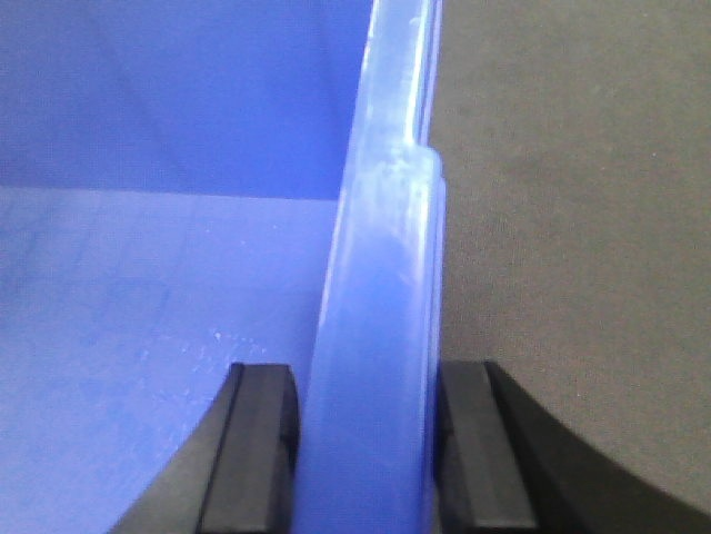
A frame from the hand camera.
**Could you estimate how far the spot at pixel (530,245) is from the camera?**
49.3 cm

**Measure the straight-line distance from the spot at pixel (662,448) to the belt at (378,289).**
36.7 cm

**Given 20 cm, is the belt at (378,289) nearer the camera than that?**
Yes

